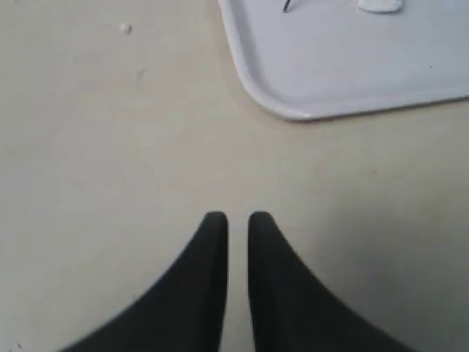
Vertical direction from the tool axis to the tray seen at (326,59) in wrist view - Up.
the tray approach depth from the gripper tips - 133mm.
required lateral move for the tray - Right.
